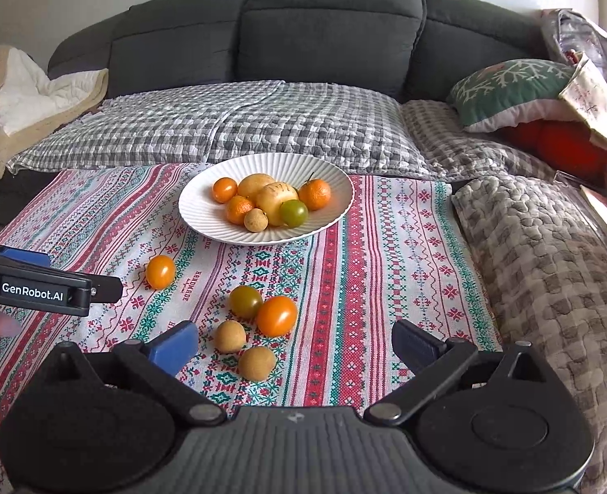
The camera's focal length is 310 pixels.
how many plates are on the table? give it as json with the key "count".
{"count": 1}
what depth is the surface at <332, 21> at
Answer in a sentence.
I'd estimate 75.1 cm.
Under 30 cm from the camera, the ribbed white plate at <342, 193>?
No.
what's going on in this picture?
a gripper with two dark jaws is pointed at a table where small round fruits and veggies sit on and around a white plate, in front of a dark sofa with checked covers.
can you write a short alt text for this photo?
a robot gripper faces a patterned tablecloth with a plate of produce and a few loose pieces, with a sofa behind.
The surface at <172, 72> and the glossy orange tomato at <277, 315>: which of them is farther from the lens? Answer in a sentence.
My answer is the surface at <172, 72>.
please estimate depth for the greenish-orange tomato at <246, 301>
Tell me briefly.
Close to 25.9 cm.
